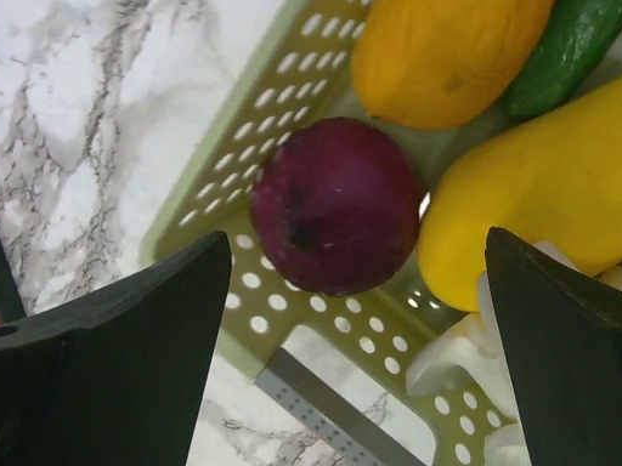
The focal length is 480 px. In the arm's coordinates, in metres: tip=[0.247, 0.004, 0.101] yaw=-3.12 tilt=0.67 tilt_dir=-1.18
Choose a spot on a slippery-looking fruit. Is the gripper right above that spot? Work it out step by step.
Slippery-looking fruit: at (333, 205)
Spot straight below the gripper: (386, 205)
Gap right in the image ≈ -0.018 m
Gap up in the image ≈ 0.000 m
Image right, in the arm's axes = (cos(yaw), sin(yaw)) = (cos(-3.12), sin(-3.12)) = (-1.000, -0.022)
Image up, in the arm's axes = (-sin(yaw), cos(yaw)) = (0.022, -1.000)
Move = gap right * image right + gap up * image up = -0.018 * (-1.000, -0.022) + 0.000 * (0.022, -1.000) = (0.018, 0.000) m
New position = tip + move = (0.247, 0.004) + (0.018, 0.000) = (0.265, 0.004) m
Distance to move = sqrt(0.018^2 + 0.000^2) = 0.018 m
Lined up (within 0.02 m)? 0.018 < 0.02, so yes
